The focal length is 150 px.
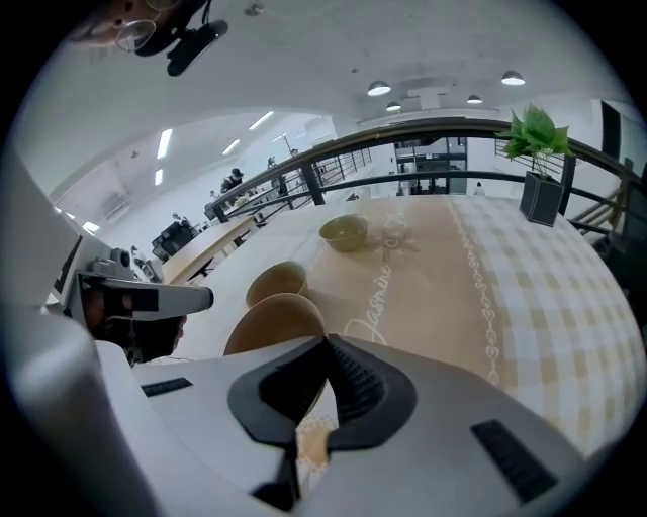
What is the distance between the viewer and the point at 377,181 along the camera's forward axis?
0.744m

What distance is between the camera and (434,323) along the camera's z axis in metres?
0.168

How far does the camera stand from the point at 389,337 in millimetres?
176

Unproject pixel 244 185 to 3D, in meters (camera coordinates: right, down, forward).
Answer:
(-0.746, -0.666, 1.172)

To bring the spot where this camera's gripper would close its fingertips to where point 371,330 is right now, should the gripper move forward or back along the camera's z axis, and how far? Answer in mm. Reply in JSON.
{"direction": "forward", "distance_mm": 85}

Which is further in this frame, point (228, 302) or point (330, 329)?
point (228, 302)

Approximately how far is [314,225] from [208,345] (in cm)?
48.0

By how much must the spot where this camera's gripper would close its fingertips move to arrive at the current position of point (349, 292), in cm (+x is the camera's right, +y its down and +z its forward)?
(4.2, 0.1, 15.0)

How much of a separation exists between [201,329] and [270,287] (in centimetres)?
26.0

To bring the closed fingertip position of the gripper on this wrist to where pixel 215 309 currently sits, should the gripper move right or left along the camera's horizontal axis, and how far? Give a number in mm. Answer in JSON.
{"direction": "left", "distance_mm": 315}

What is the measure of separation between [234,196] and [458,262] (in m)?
1.752

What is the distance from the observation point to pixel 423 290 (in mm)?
211

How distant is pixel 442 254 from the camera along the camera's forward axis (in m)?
0.250

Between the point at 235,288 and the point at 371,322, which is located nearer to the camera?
the point at 371,322

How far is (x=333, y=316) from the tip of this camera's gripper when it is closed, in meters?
0.128

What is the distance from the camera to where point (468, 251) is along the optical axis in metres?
0.231

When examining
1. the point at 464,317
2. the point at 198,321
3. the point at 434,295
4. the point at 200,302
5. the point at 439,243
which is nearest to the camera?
the point at 200,302

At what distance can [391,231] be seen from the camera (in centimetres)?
35.6

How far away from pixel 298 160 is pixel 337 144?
26.5cm

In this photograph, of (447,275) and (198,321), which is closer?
(447,275)

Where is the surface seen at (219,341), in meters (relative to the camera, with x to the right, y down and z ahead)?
(-0.239, 0.179, 0.272)

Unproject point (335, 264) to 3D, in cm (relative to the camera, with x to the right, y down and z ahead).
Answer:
(1.4, 0.7, 33.0)

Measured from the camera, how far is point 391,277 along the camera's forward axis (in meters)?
0.252

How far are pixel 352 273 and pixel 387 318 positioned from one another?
0.114 m

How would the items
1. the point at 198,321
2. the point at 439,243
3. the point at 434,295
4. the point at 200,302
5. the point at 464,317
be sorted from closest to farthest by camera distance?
the point at 200,302
the point at 464,317
the point at 434,295
the point at 439,243
the point at 198,321

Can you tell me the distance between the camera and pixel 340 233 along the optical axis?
0.390 metres

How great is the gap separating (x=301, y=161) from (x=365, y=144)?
0.386 m
